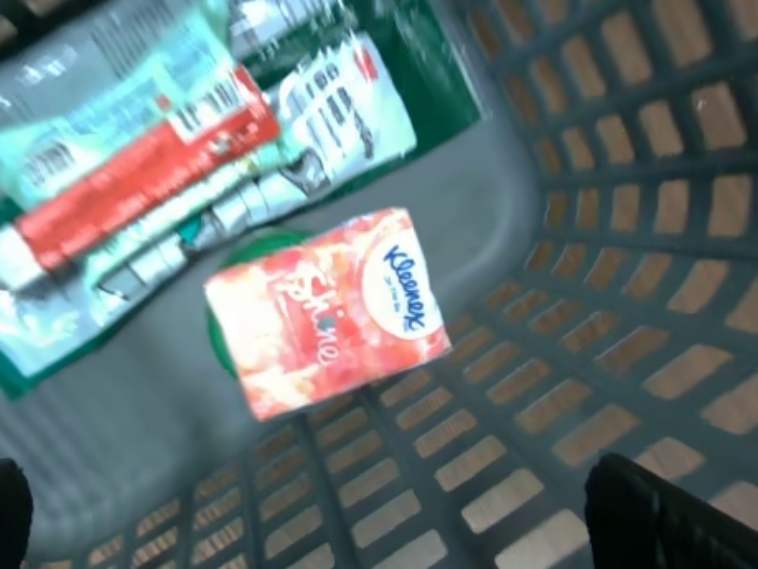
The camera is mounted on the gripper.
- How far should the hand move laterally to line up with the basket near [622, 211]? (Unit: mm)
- right 137 mm
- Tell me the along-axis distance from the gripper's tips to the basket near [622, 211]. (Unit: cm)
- about 15.4 cm
